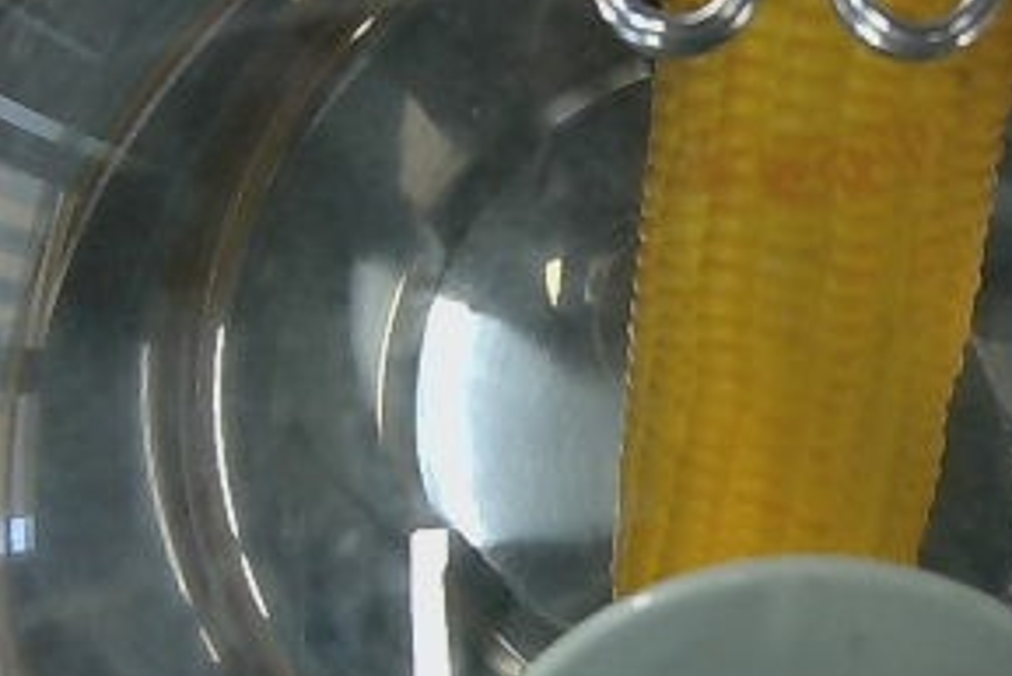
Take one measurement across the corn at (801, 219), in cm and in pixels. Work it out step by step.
Actual size ≈ 4.9 cm
Endpoints: (647, 199), (987, 244)
Size in pixels = √((987 - 647)² + (244 - 199)²) = 343 px
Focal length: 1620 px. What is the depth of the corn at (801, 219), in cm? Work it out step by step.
Distance = focal length · actual size / size in pixels = 1620 · 4.9 / 343 = 23.1 cm
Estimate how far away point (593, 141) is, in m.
0.268
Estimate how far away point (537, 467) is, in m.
0.284
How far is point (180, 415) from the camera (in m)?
0.238
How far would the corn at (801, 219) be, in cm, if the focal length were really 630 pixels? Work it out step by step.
Distance = focal length · actual size / size in pixels = 630 · 4.9 / 343 = 9.0 cm
